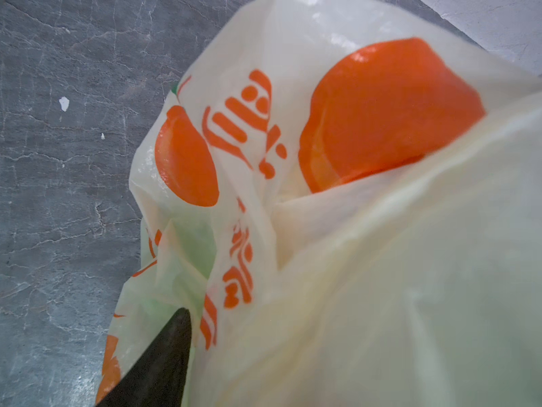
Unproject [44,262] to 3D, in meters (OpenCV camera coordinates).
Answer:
(-0.150, 0.036, 0.138)

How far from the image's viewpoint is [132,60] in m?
0.173

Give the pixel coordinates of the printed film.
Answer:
(417,282)

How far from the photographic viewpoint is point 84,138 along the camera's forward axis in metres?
0.154

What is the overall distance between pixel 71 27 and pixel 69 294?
7.37 inches

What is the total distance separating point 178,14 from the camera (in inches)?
7.60

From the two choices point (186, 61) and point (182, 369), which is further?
point (186, 61)

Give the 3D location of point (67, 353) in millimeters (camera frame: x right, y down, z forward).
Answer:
(-131, 90, 137)

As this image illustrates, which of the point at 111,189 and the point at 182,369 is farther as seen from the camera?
the point at 111,189

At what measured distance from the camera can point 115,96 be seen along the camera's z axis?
6.50 inches

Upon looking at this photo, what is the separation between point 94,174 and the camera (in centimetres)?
15.4

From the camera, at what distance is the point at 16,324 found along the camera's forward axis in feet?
0.423

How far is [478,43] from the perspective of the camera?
1.259 feet

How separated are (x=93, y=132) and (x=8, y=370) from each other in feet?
0.491

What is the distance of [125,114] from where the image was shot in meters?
0.167

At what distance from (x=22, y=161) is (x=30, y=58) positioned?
74mm

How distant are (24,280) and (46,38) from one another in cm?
16.4

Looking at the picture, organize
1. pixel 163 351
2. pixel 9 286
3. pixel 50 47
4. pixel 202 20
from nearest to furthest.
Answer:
1. pixel 163 351
2. pixel 9 286
3. pixel 50 47
4. pixel 202 20
